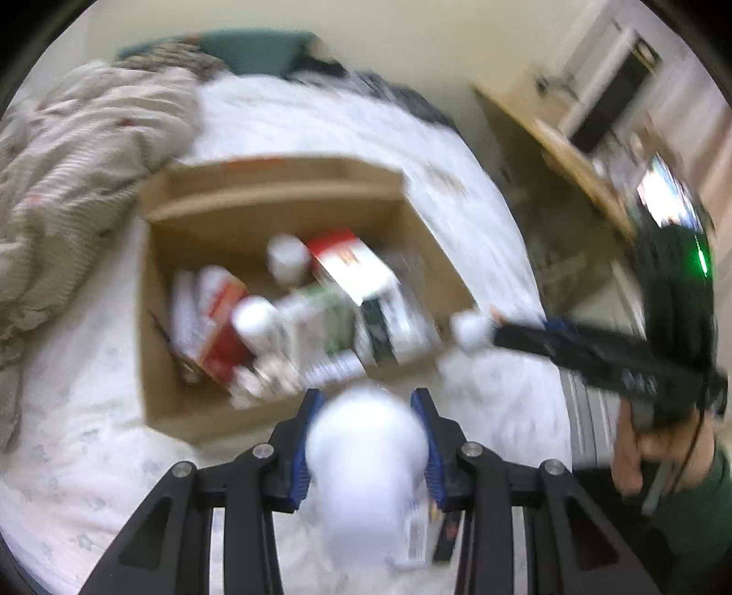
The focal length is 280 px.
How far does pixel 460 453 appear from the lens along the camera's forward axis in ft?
0.24

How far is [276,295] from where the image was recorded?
11.75 inches

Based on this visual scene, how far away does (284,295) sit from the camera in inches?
11.86

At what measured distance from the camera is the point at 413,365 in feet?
0.85

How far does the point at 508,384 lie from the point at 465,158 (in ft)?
2.10

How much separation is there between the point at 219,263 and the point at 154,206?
10.6cm

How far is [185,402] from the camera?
210mm

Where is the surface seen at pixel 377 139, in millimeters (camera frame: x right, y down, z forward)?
(24, -432, 569)

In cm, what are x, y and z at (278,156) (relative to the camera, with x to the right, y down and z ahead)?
(-13.9, -25.8, 37.1)

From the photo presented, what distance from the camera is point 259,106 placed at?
538 mm

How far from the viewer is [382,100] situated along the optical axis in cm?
78.8

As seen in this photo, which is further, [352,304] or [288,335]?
[352,304]

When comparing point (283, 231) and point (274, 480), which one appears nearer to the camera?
point (274, 480)

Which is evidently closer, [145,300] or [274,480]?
[274,480]

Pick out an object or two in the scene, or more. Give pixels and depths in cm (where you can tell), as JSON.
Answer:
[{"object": "wooden desk", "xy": [571, 151], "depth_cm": 48.1}, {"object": "white spray bottle", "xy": [366, 462]}, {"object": "cardboard box", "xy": [284, 182]}]

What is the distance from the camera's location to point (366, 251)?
0.985ft

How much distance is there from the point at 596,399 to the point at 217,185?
36.17 inches

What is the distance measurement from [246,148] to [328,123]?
0.25 metres
